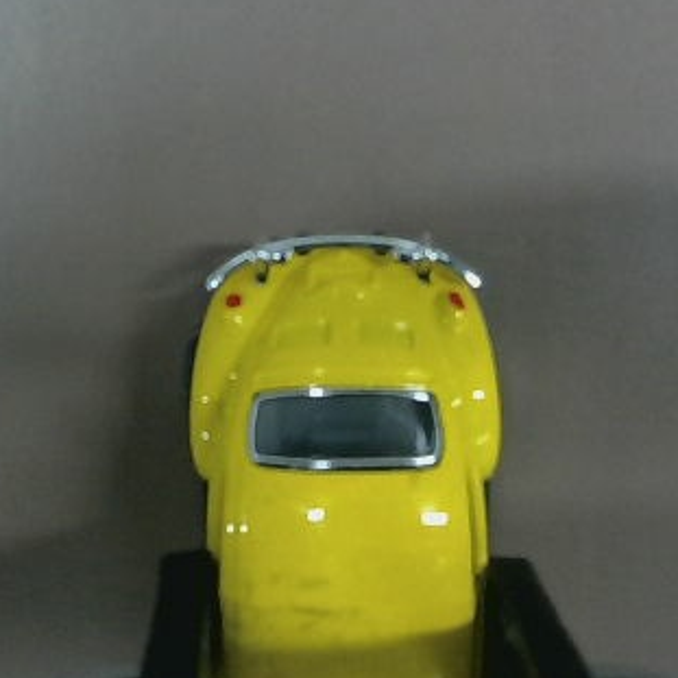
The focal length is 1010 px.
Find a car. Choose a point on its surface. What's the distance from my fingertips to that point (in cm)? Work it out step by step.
Where the fingertips would meet: pixel (343, 618), depth ≈ 16.0 cm
Car: pixel (343, 417), depth ≈ 13.8 cm
Forward = object depth - fingertip depth = 13.8 - 16.0 = -2.2 cm
Right of the fingertips ≈ -0.2 cm
Down from the fingertips ≈ -3.6 cm
Straight-line distance = sqrt(forward^2 + right^2 + down^2) = sqrt((-2.2)^2 + (-0.2)^2 + (-3.6)^2) = 4.2 cm
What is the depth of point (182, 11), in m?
0.163
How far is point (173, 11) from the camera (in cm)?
16.3
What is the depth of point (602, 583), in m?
0.175
